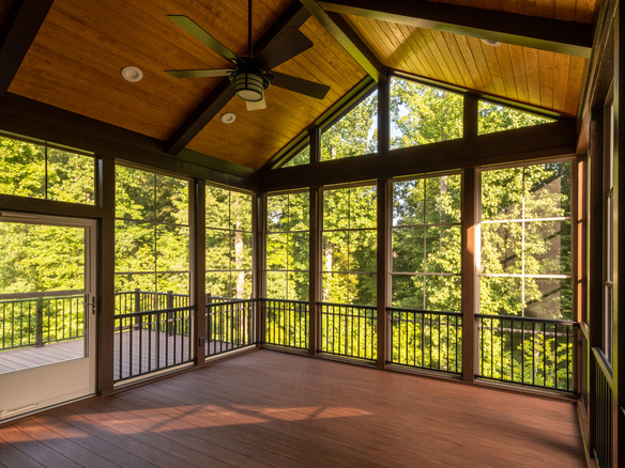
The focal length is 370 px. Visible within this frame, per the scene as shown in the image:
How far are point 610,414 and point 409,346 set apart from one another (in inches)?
133

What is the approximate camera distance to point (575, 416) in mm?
3489

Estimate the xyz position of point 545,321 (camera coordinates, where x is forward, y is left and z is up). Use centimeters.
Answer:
(403, -264, -99)

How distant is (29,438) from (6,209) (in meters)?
2.08

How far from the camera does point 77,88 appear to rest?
3990 mm

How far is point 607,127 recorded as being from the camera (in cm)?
248

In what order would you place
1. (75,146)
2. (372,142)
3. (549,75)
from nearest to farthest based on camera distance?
(549,75), (75,146), (372,142)

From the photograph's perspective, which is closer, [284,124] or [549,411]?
[549,411]

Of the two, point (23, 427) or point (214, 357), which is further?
point (214, 357)

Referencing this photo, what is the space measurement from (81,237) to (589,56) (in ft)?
16.4

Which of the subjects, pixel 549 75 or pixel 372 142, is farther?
pixel 372 142

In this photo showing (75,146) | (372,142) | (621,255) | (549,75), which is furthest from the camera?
(372,142)

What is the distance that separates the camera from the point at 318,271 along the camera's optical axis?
19.6 feet

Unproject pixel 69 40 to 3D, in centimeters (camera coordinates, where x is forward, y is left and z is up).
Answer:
(353, 215, 173)

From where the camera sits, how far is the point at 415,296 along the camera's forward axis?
507cm

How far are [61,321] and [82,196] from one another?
1368 millimetres

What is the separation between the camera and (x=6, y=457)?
312 centimetres

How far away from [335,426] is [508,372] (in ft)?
8.40

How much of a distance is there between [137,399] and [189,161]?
3.06 meters

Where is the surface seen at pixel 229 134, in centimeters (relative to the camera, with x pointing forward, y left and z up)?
(548, 117, 143)

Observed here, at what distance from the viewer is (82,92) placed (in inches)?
160

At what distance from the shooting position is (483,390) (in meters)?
4.23

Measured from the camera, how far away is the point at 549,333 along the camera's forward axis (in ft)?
13.7
